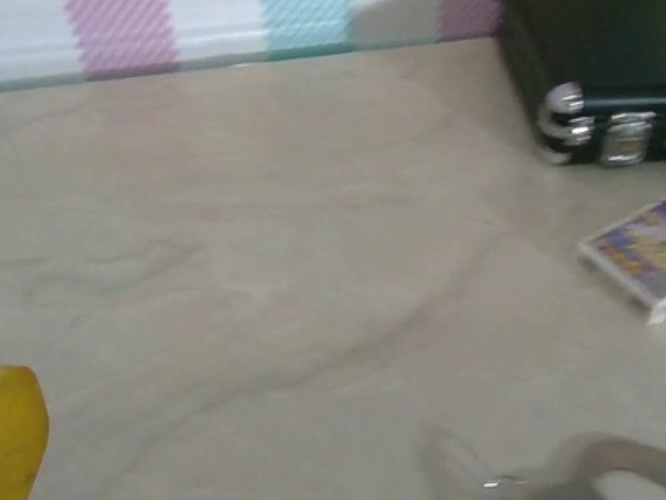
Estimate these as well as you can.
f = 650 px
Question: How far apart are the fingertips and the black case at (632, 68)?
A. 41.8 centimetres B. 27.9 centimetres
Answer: A

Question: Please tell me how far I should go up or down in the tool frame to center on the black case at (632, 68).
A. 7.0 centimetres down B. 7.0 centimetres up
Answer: A

